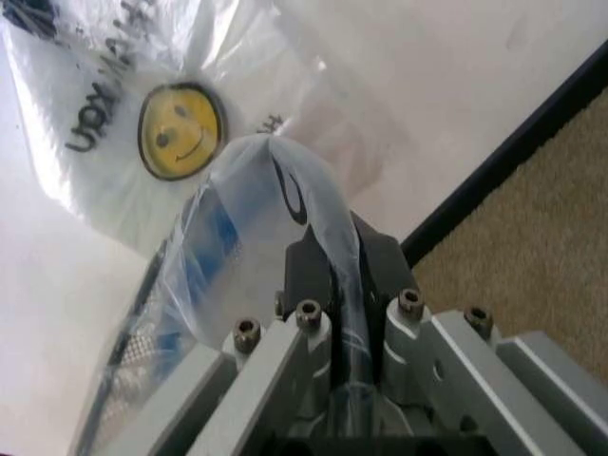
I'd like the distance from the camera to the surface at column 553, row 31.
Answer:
Maybe 383 millimeters.
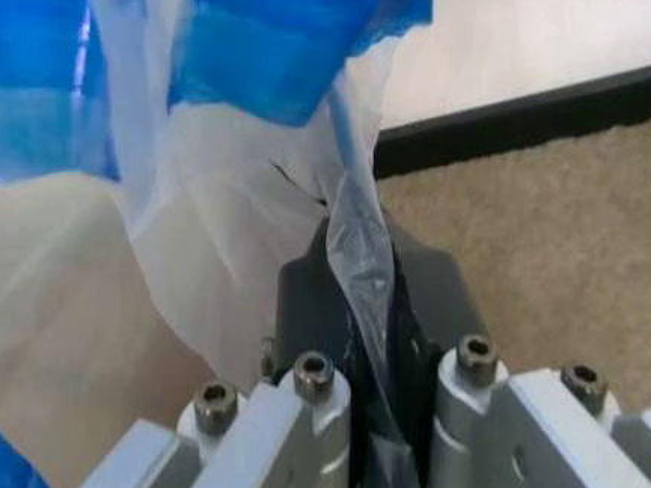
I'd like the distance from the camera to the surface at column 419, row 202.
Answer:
Maybe 523 millimeters.
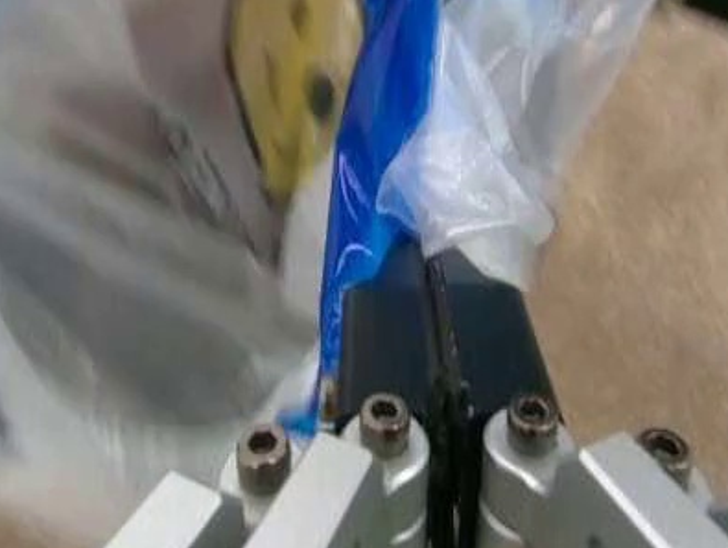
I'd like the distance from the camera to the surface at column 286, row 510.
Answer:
Maybe 73 millimeters.
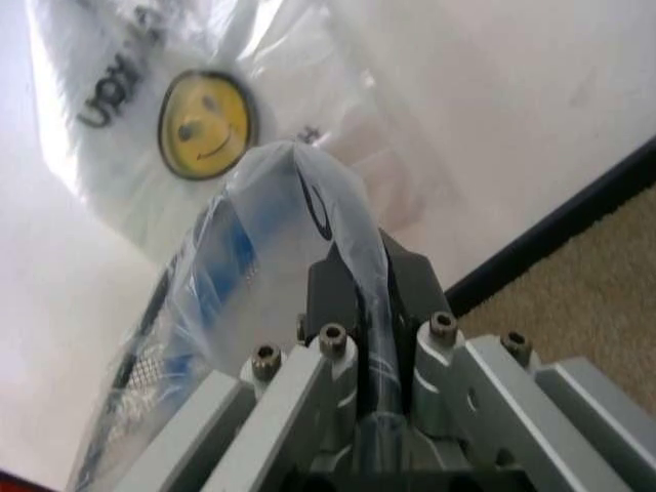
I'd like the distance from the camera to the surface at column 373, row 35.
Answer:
Maybe 335 millimeters.
